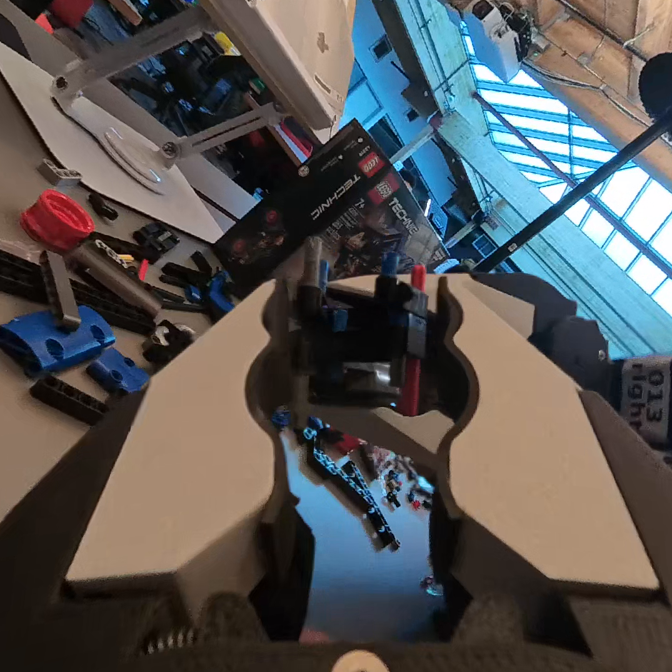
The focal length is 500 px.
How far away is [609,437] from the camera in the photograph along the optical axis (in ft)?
0.262

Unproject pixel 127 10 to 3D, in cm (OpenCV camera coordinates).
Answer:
(-61.9, -96.9, 155.0)

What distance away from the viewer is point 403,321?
0.142m

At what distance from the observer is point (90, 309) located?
264 millimetres

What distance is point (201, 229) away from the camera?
52.3 centimetres

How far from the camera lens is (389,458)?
515mm

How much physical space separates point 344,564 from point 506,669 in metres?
0.284

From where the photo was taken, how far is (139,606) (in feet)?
0.200

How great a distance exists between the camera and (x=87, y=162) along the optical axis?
0.400m

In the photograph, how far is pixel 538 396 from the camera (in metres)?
0.089

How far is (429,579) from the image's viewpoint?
1.278ft

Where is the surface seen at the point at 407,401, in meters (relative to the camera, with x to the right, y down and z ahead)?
(0.021, 0.020, 0.146)

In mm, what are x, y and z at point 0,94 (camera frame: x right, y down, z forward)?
(-236, -170, 371)
